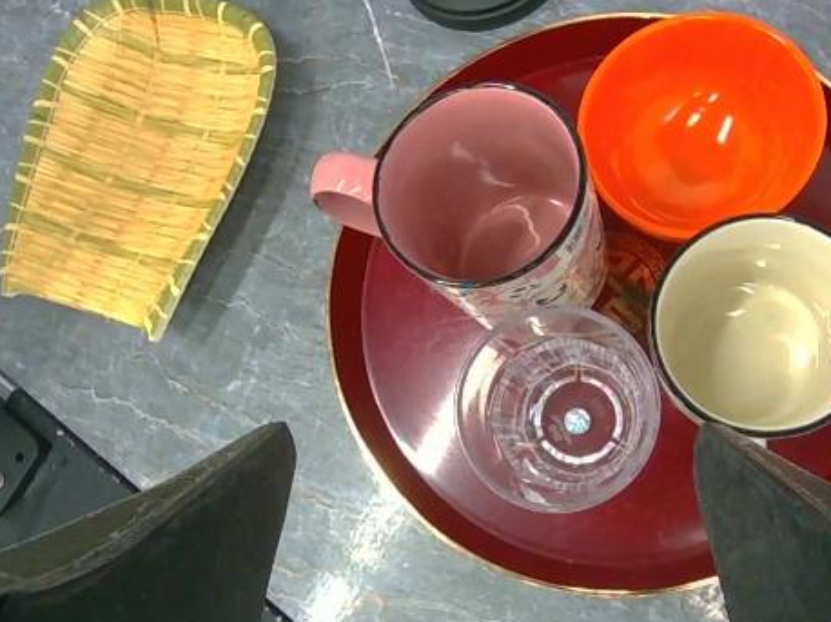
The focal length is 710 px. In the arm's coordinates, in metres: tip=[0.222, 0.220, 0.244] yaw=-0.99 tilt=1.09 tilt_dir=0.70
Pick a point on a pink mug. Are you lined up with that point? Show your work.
Pink mug: at (478, 204)
Where the gripper would land if lowered straight down: (594, 469)
Gap right in the picture: about -0.053 m
Gap up in the picture: about 0.135 m
Picture right, in the arm's axes = (cos(yaw), sin(yaw)) = (cos(-0.99), sin(-0.99)) = (0.549, -0.836)
Picture up, in the arm's axes = (-sin(yaw), cos(yaw)) = (0.836, 0.549)
Move = gap right * picture right + gap up * picture up = -0.053 * (0.549, -0.836) + 0.135 * (0.836, 0.549) = (0.084, 0.118) m
Goal = tip + move = (0.222, 0.220) + (0.084, 0.118) = (0.306, 0.338) m
Length of the move = sqrt(0.084^2 + 0.118^2) = 0.145 m
Lined up (within 0.02 m)? 0.145 >= 0.02, so no
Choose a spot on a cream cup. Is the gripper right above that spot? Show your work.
Cream cup: at (764, 321)
Where the gripper would land if lowered straight down: (594, 469)
Gap right in the picture: about 0.085 m
Gap up in the picture: about 0.070 m
Picture right, in the arm's axes = (cos(yaw), sin(yaw)) = (cos(-0.99), sin(-0.99)) = (0.549, -0.836)
Picture up, in the arm's axes = (-sin(yaw), cos(yaw)) = (0.836, 0.549)
Move = gap right * picture right + gap up * picture up = 0.085 * (0.549, -0.836) + 0.070 * (0.836, 0.549) = (0.105, -0.033) m
Goal = tip + move = (0.222, 0.220) + (0.105, -0.033) = (0.327, 0.187) m
Length of the move = sqrt(0.105^2 + (-0.033)^2) = 0.110 m
Lined up (within 0.02 m)? 0.110 >= 0.02, so no
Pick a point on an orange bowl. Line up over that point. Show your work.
Orange bowl: at (701, 122)
Where the gripper would land if lowered straight down: (594, 469)
Gap right in the picture: about 0.061 m
Gap up in the picture: about 0.167 m
Picture right, in the arm's axes = (cos(yaw), sin(yaw)) = (cos(-0.99), sin(-0.99)) = (0.549, -0.836)
Picture up, in the arm's axes = (-sin(yaw), cos(yaw)) = (0.836, 0.549)
Move = gap right * picture right + gap up * picture up = 0.061 * (0.549, -0.836) + 0.167 * (0.836, 0.549) = (0.173, 0.041) m
Goal = tip + move = (0.222, 0.220) + (0.173, 0.041) = (0.395, 0.261) m
Length of the move = sqrt(0.173^2 + 0.041^2) = 0.178 m
Already lined up (within 0.02 m)? 0.178 >= 0.02, so no
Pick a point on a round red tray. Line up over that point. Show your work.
Round red tray: at (410, 394)
Where the gripper would land if lowered straight down: (594, 469)
Gap right in the picture: about -0.101 m
Gap up in the picture: about 0.043 m
Picture right, in the arm's axes = (cos(yaw), sin(yaw)) = (cos(-0.99), sin(-0.99)) = (0.549, -0.836)
Picture up, in the arm's axes = (-sin(yaw), cos(yaw)) = (0.836, 0.549)
Move = gap right * picture right + gap up * picture up = -0.101 * (0.549, -0.836) + 0.043 * (0.836, 0.549) = (-0.020, 0.108) m
Goal = tip + move = (0.222, 0.220) + (-0.020, 0.108) = (0.202, 0.328) m
Length of the move = sqrt((-0.020)^2 + 0.108^2) = 0.110 m
Already lined up (within 0.02 m)? 0.110 >= 0.02, so no
